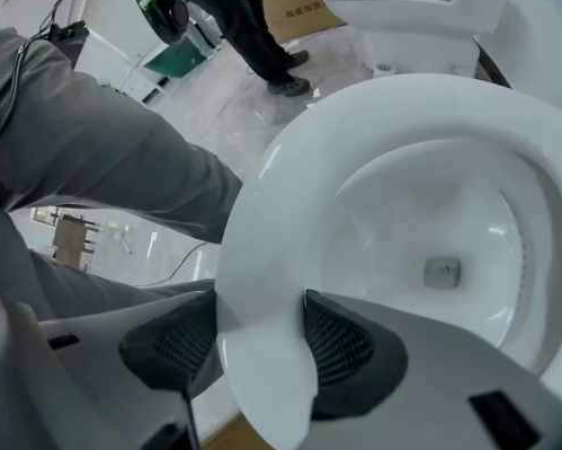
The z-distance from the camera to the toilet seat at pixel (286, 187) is 9.3 centimetres.
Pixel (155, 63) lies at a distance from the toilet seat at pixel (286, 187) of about 288.5 centimetres.
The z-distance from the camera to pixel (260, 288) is 9.0 centimetres.
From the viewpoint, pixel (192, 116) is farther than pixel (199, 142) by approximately 16.5 centimetres.
